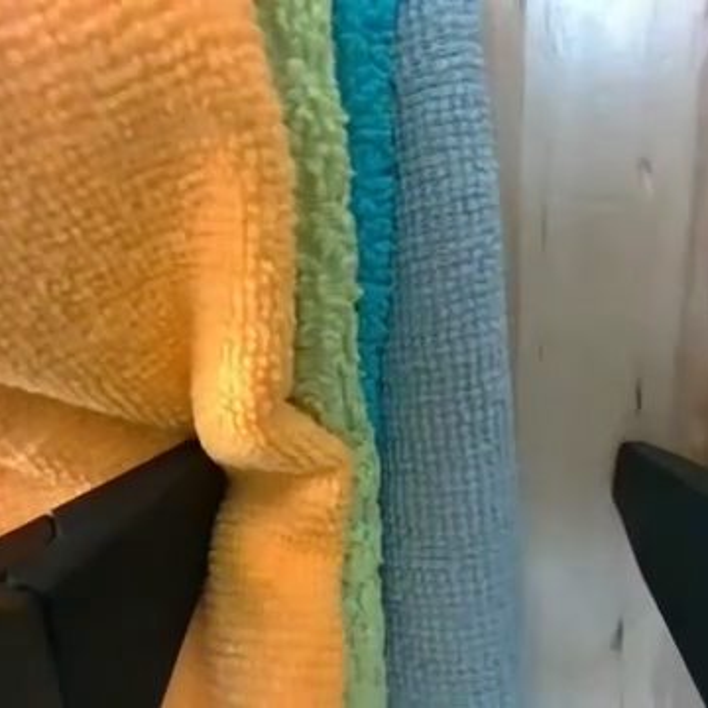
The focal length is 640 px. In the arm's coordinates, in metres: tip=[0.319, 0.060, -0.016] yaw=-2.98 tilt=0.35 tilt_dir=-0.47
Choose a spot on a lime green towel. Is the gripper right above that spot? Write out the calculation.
Lime green towel: pixel (317, 235)
Going straight down, the gripper lands at: (436, 470)
Error right in the picture ≈ -0.014 m
Error up in the picture ≈ 0.039 m
Picture right, in the arm's axes = (cos(yaw), sin(yaw)) = (cos(-2.98), sin(-2.98)) = (-0.987, -0.161)
Picture up, in the arm's axes = (-sin(yaw), cos(yaw)) = (0.161, -0.987)
Move = error right × picture right + error up × picture up = -0.014 × (-0.987, -0.161) + 0.039 × (0.161, -0.987) = (0.020, -0.036) m
Target = tip + move = (0.319, 0.060) + (0.020, -0.036) = (0.339, 0.024) m
Distance to move = √(0.020² + (-0.036)²) = 0.041 m
Lined up (within 0.02 m)? 0.041 ≥ 0.02, so no
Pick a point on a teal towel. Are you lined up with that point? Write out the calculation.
Teal towel: pixel (372, 197)
Going straight down, the gripper lands at: (436, 470)
Error right in the picture ≈ -0.008 m
Error up in the picture ≈ 0.045 m
Picture right, in the arm's axes = (cos(yaw), sin(yaw)) = (cos(-2.98), sin(-2.98)) = (-0.987, -0.161)
Picture up, in the arm's axes = (-sin(yaw), cos(yaw)) = (0.161, -0.987)
Move = error right × picture right + error up × picture up = -0.008 × (-0.987, -0.161) + 0.045 × (0.161, -0.987) = (0.015, -0.043) m
Target = tip + move = (0.319, 0.060) + (0.015, -0.043) = (0.334, 0.017) m
Distance to move = √(0.015² + (-0.043)²) = 0.046 m
Lined up (within 0.02 m)? 0.046 ≥ 0.02, so no
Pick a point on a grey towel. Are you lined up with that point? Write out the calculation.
Grey towel: pixel (445, 337)
Going straight down, the gripper lands at: (436, 470)
Error right in the picture ≈ 0.003 m
Error up in the picture ≈ 0.024 m
Picture right, in the arm's axes = (cos(yaw), sin(yaw)) = (cos(-2.98), sin(-2.98)) = (-0.987, -0.161)
Picture up, in the arm's axes = (-sin(yaw), cos(yaw)) = (0.161, -0.987)
Move = error right × picture right + error up × picture up = 0.003 × (-0.987, -0.161) + 0.024 × (0.161, -0.987) = (0.001, -0.024) m
Target = tip + move = (0.319, 0.060) + (0.001, -0.024) = (0.320, 0.036) m
Distance to move = √(0.001² + (-0.024)²) = 0.024 m
Lined up (within 0.02 m)? 0.024 ≥ 0.02, so no
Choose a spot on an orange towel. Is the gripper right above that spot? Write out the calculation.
Orange towel: pixel (2, 256)
Going straight down, the gripper lands at: (436, 470)
Error right in the picture ≈ -0.052 m
Error up in the picture ≈ 0.036 m
Picture right, in the arm's axes = (cos(yaw), sin(yaw)) = (cos(-2.98), sin(-2.98)) = (-0.987, -0.161)
Picture up, in the arm's axes = (-sin(yaw), cos(yaw)) = (0.161, -0.987)
Move = error right × picture right + error up × picture up = -0.052 × (-0.987, -0.161) + 0.036 × (0.161, -0.987) = (0.057, -0.027) m
Target = tip + move = (0.319, 0.060) + (0.057, -0.027) = (0.376, 0.033) m
Distance to move = √(0.057² + (-0.027)²) = 0.063 m
Lined up (within 0.02 m)? 0.063 ≥ 0.02, so no
